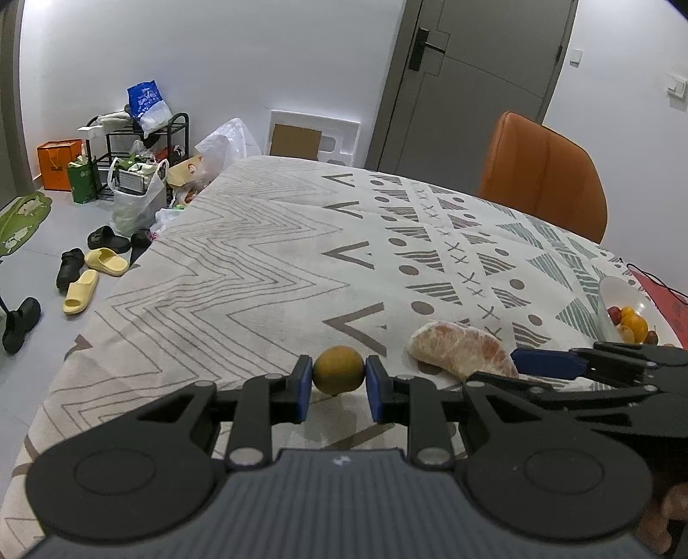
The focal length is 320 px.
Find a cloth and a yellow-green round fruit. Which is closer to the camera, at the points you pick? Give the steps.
Cloth: at (287, 259), depth ≈ 26.0 cm
Yellow-green round fruit: at (338, 369), depth ≈ 13.9 cm
Depths: 13.9 < 26.0
Closer to the camera: yellow-green round fruit
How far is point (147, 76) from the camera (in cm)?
123.4
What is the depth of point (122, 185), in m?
1.247
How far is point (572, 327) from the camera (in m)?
0.266
